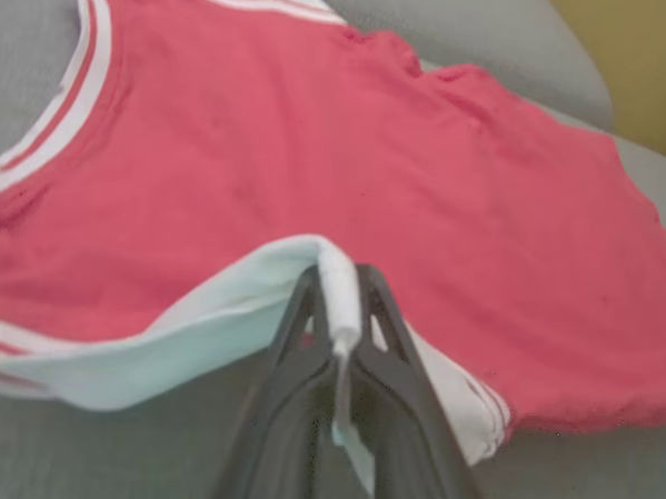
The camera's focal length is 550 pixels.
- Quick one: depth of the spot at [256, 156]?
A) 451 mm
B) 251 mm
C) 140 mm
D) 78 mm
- B) 251 mm
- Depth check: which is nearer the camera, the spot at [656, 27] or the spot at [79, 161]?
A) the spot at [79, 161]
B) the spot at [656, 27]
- A) the spot at [79, 161]
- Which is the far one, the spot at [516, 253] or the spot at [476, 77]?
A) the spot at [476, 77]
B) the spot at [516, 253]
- A) the spot at [476, 77]
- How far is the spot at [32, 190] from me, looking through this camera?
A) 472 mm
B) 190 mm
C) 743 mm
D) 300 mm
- B) 190 mm
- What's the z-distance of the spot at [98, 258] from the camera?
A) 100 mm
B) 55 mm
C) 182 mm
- C) 182 mm
